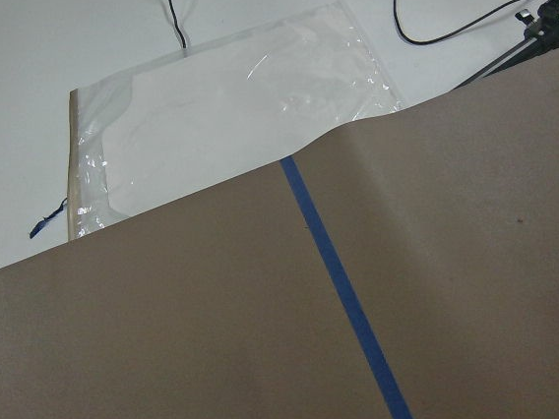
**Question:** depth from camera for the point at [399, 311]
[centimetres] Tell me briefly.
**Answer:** The z-distance from the camera to the point at [399, 311] is 28.2cm.

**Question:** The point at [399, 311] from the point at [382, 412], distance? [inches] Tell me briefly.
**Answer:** The real-world distance between the point at [399, 311] and the point at [382, 412] is approximately 2.3in.

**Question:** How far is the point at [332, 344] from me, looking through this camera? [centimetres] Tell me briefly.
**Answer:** From the lens, the point at [332, 344] is about 28.0cm away.

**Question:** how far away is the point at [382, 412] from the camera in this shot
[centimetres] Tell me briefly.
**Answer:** The point at [382, 412] lies at roughly 25.8cm from the camera.

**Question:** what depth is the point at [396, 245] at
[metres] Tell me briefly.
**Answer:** The point at [396, 245] lies at roughly 0.302m from the camera.

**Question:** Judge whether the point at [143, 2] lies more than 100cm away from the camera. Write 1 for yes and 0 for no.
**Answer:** 0

